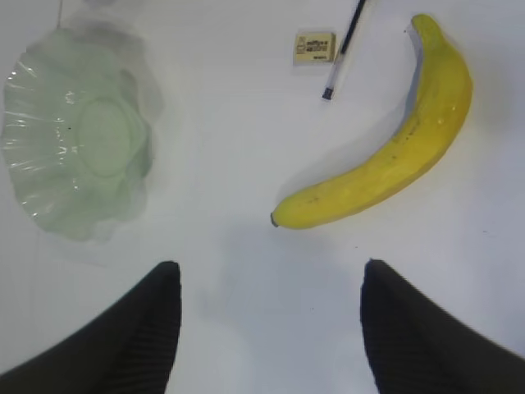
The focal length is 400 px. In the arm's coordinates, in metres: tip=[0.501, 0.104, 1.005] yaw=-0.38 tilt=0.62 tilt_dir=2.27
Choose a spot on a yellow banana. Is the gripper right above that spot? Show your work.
Yellow banana: pixel (394, 148)
Spot straight below the gripper: (424, 203)
Offset right in the picture ≈ -0.014 m
Offset up in the picture ≈ 0.042 m
Picture right, in the arm's axes = (cos(yaw), sin(yaw)) = (cos(-0.38), sin(-0.38)) = (0.929, -0.371)
Picture up, in the arm's axes = (-sin(yaw), cos(yaw)) = (0.371, 0.929)
Move = offset right * picture right + offset up * picture up = -0.014 * (0.929, -0.371) + 0.042 * (0.371, 0.929) = (0.003, 0.044) m
New position = tip + move = (0.501, 0.104) + (0.003, 0.044) = (0.504, 0.148) m
Distance to move = sqrt(0.003^2 + 0.044^2) = 0.044 m
Lined up (within 0.02 m)? 0.044 >= 0.02, so no
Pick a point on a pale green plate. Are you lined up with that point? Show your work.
Pale green plate: pixel (33, 189)
Spot straight below the gripper: (424, 203)
Offset right in the picture ≈ -0.416 m
Offset up in the picture ≈ -0.008 m, after correcting for the viewing angle (in raw pixels, the point is above the landing spot)
Picture right, in the arm's axes = (cos(yaw), sin(yaw)) = (cos(-0.38), sin(-0.38)) = (0.929, -0.371)
Picture up, in the arm's axes = (-sin(yaw), cos(yaw)) = (0.371, 0.929)
Move = offset right * picture right + offset up * picture up = -0.416 * (0.929, -0.371) + (-0.008) * (0.371, 0.929) = (-0.389, 0.147) m
New position = tip + move = (0.501, 0.104) + (-0.389, 0.147) = (0.112, 0.251) m
Distance to move = sqrt((-0.389)^2 + 0.147^2) = 0.416 m
Lined up (within 0.02 m)? 0.416 >= 0.02, so no
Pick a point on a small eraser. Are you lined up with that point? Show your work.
Small eraser: pixel (313, 48)
Spot straight below the gripper: (424, 203)
Offset right in the picture ≈ -0.086 m
Offset up in the picture ≈ 0.122 m
Picture right, in the arm's axes = (cos(yaw), sin(yaw)) = (cos(-0.38), sin(-0.38)) = (0.929, -0.371)
Picture up, in the arm's axes = (-sin(yaw), cos(yaw)) = (0.371, 0.929)
Move = offset right * picture right + offset up * picture up = -0.086 * (0.929, -0.371) + 0.122 * (0.371, 0.929) = (-0.035, 0.145) m
New position = tip + move = (0.501, 0.104) + (-0.035, 0.145) = (0.466, 0.249) m
Distance to move = sqrt((-0.035)^2 + 0.145^2) = 0.149 m
Lined up (within 0.02 m)? 0.149 >= 0.02, so no
